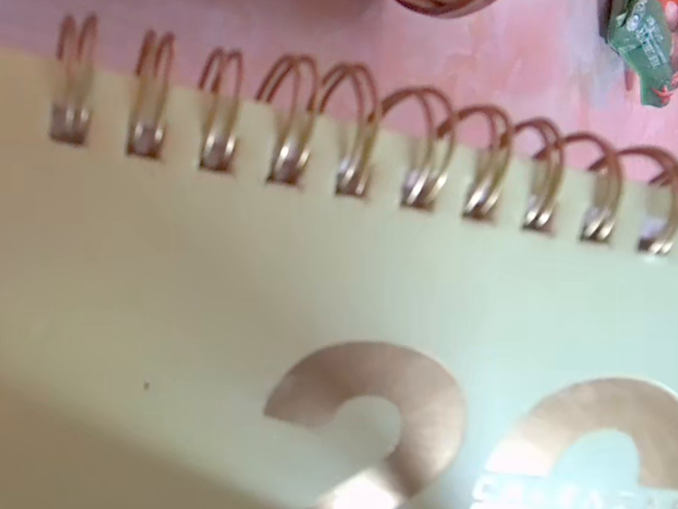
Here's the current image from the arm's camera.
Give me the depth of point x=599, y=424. around 9.1 centimetres
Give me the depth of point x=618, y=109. around 47.2 centimetres
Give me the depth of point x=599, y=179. around 8.1 centimetres
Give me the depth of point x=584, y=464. around 9.2 centimetres
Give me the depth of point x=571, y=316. around 8.4 centimetres
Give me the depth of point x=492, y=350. around 8.2 centimetres
